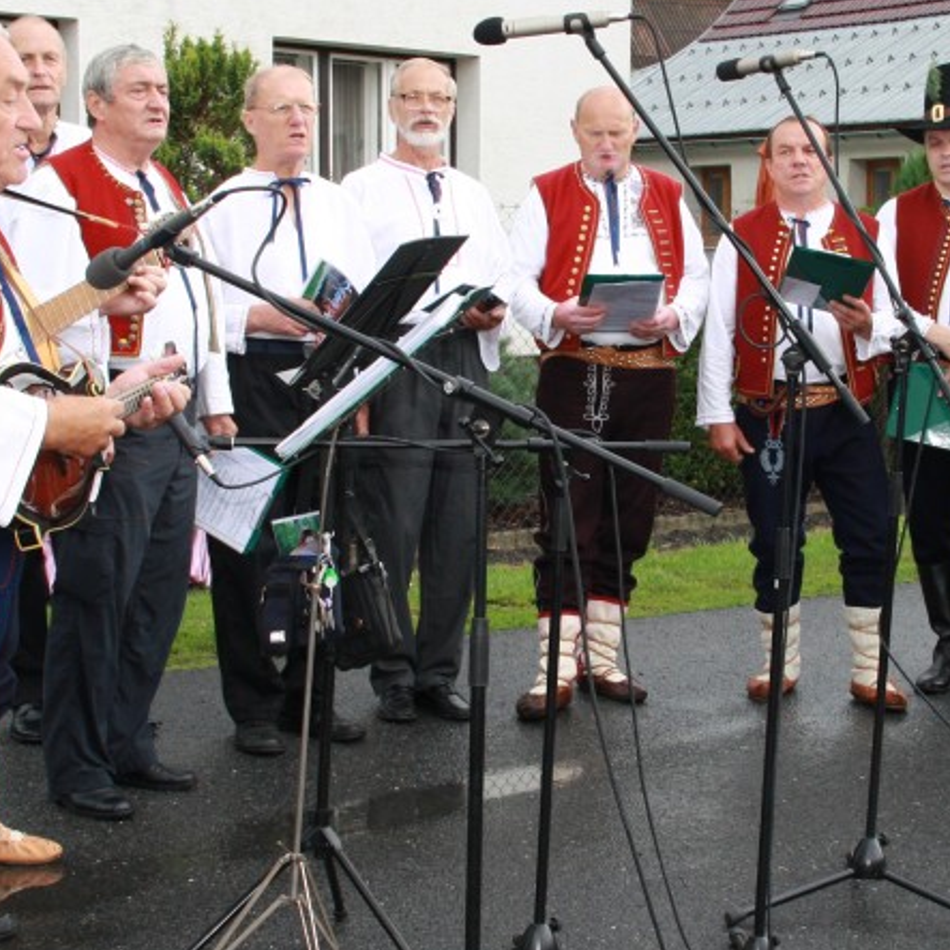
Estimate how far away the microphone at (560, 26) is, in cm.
425.4
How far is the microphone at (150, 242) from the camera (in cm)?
339.6
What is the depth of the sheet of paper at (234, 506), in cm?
595.3
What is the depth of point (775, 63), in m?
4.855
